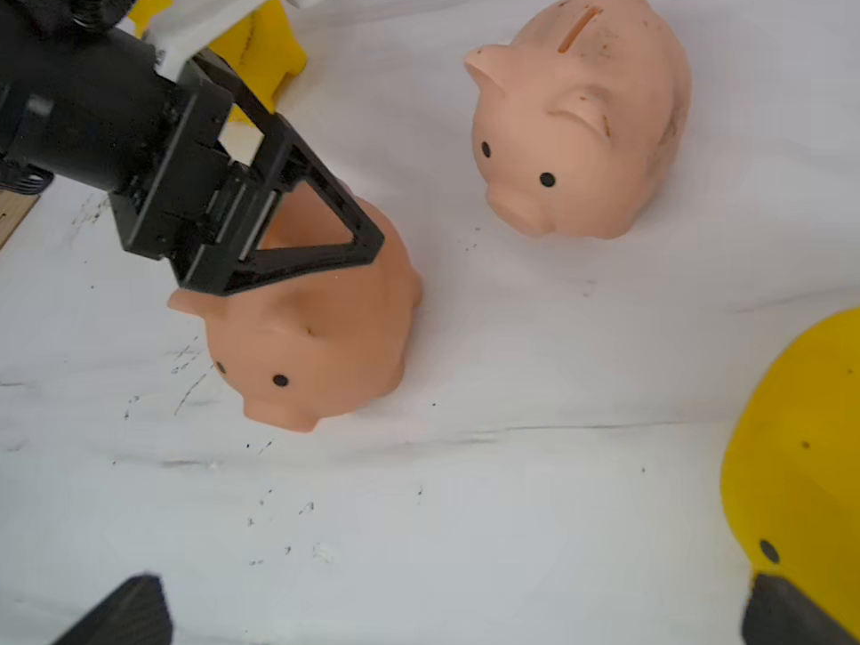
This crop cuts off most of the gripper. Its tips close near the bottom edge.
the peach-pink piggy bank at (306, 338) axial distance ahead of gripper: 151 mm.
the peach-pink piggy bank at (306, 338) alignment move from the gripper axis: Left 62 mm, then down 45 mm.
